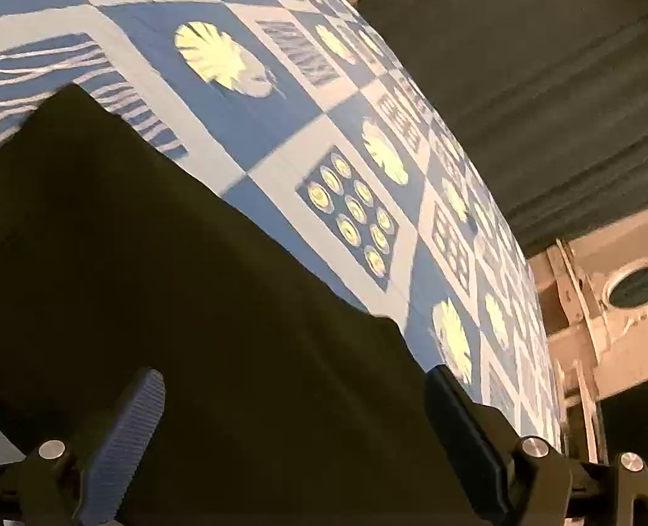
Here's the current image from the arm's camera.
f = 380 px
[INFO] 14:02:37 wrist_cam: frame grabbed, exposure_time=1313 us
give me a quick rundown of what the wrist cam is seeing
A dark piece of fabric fills much of the lower left, lying over a patterned cloth. Parts of the gripper show at the bottom corners. Behind it there's a dark grey draped-looking surface at the top right and some tan items at the right edge.
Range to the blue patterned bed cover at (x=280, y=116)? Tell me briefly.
The camera is 40.6 cm from the blue patterned bed cover at (x=280, y=116).
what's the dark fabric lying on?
It's lying on the patterned cloth.
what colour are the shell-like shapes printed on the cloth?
pale yellow
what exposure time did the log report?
The log reported an exposure time of 1313 us.
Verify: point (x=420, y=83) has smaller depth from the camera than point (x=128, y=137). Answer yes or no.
No.
